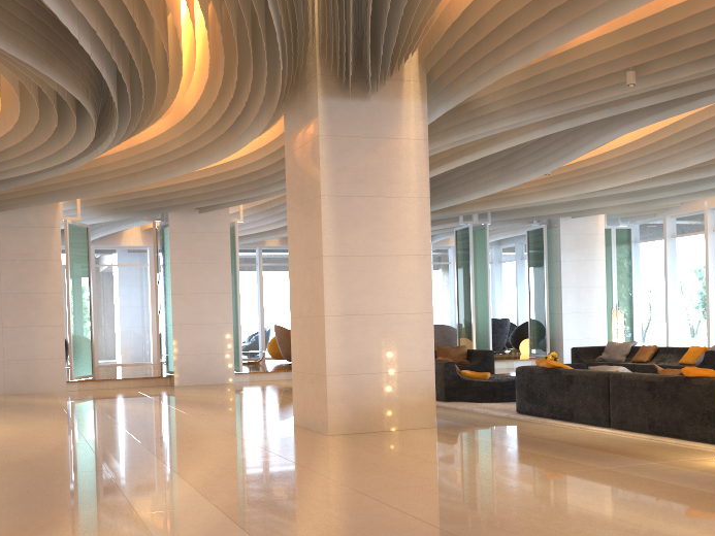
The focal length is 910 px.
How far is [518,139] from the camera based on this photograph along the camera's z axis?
1249cm

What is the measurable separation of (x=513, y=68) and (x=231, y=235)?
459 inches

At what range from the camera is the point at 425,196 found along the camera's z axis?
10.0m

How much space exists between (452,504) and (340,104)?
17.1 ft

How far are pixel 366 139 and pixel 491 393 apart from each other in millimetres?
4401

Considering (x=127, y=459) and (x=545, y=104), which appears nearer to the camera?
(x=127, y=459)

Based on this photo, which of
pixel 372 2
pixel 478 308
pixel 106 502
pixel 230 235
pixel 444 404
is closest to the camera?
pixel 106 502

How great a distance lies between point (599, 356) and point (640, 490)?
11315 millimetres

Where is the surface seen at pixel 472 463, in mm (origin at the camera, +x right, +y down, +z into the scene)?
(927, 1580, 7309)

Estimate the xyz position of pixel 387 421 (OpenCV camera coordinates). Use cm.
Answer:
(32, 163, 967)

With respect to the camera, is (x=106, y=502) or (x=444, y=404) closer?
(x=106, y=502)

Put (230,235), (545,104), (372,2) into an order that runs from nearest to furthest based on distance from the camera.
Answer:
(372,2), (545,104), (230,235)

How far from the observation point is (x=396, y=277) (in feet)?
32.2

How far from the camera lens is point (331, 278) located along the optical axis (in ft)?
31.4

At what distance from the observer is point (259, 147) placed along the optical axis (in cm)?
1429

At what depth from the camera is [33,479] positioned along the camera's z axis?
7109 millimetres

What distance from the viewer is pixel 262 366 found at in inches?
863

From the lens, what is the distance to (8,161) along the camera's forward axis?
13.5 metres

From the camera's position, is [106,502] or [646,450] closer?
[106,502]

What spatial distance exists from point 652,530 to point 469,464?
2.53 meters

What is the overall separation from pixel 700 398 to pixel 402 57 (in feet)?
14.5

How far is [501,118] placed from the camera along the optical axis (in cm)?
1133

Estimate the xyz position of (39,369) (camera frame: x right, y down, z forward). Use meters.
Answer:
(-6.22, 1.99, 17.74)
